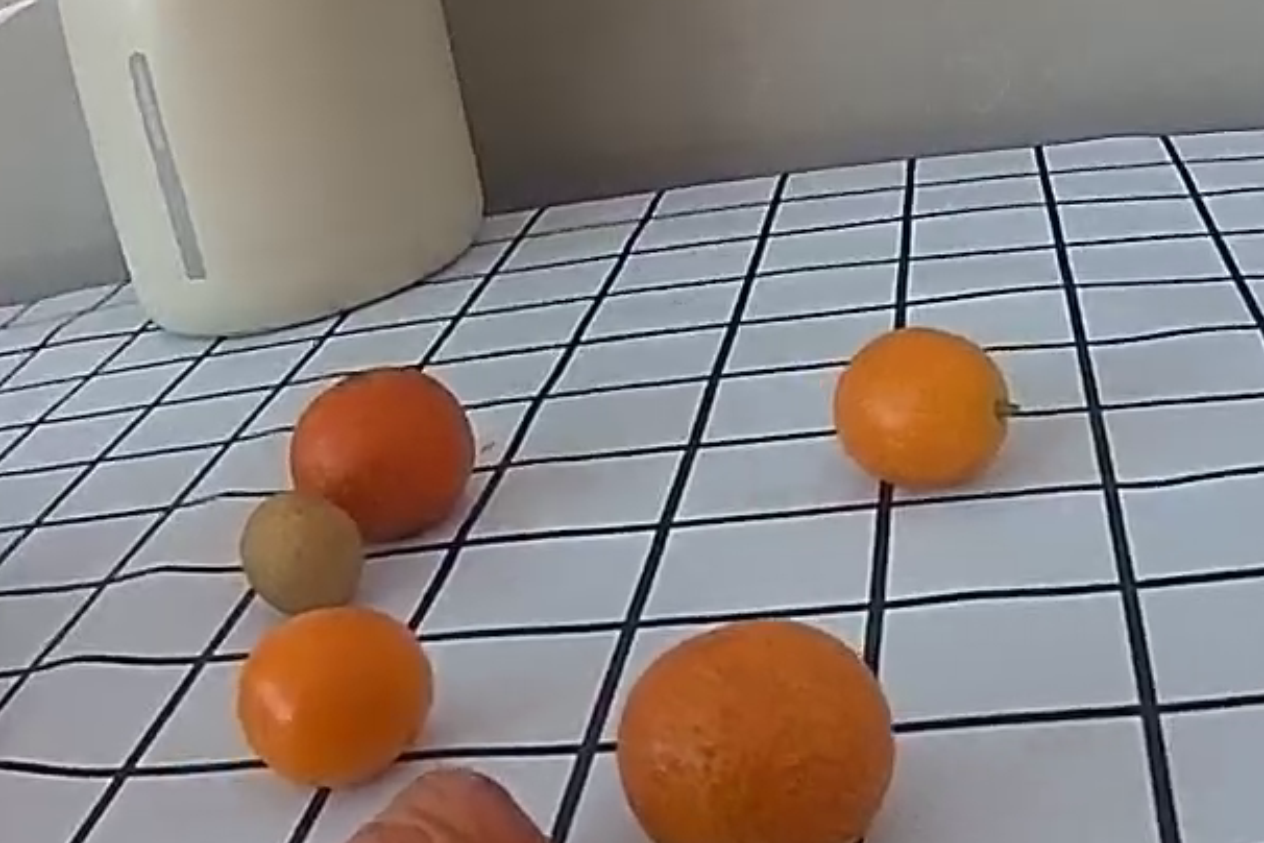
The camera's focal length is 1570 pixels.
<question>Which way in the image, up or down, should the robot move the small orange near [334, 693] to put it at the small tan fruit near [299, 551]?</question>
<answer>Up.</answer>
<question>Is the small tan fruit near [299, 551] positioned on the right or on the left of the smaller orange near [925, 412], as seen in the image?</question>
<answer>Left.</answer>
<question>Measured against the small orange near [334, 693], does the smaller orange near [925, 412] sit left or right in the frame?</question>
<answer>Right.</answer>
